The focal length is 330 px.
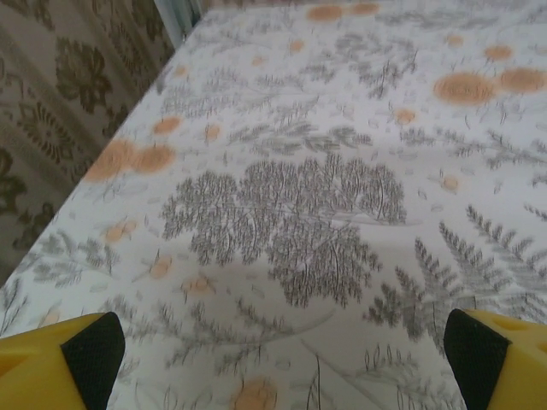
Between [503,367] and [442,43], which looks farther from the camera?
[442,43]

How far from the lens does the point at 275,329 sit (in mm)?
166

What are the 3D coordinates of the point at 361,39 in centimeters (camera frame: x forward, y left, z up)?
(30.9, -8.0, 15.5)

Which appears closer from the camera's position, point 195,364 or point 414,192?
point 195,364

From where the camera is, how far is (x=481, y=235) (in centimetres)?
17.7

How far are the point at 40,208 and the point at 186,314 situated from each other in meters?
0.209

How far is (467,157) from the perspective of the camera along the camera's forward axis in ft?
0.686

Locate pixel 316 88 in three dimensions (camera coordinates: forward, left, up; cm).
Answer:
(27.7, -3.3, 9.8)

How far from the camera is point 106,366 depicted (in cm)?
8.6

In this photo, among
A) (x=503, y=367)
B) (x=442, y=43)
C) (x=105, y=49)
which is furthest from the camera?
(x=105, y=49)

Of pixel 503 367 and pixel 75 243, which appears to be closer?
pixel 503 367

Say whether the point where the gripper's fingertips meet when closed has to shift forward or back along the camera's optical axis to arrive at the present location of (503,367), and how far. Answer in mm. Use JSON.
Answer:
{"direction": "back", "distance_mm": 24}

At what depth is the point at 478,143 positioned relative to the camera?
21.4 centimetres

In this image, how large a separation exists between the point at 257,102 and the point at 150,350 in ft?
0.658

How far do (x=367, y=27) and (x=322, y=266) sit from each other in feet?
0.839

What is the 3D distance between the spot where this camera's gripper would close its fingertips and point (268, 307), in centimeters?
8.3

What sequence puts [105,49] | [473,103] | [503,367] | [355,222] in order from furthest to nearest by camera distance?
[105,49], [473,103], [355,222], [503,367]

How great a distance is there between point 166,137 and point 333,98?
13.9cm

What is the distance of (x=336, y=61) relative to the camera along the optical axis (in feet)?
0.966

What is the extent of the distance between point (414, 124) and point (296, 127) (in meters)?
0.085

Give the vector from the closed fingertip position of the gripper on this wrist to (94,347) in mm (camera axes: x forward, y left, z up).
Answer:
(-12, 47, -1)

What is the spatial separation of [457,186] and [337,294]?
0.099 m

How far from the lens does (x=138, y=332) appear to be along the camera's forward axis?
0.177 m

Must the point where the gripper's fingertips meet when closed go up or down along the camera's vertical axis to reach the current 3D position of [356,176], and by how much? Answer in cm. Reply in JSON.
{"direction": "up", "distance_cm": 5.3}

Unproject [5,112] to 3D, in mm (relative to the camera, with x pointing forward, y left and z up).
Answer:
(262, 216, 74)

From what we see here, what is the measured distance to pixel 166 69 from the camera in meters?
0.338

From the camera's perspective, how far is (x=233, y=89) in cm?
29.6
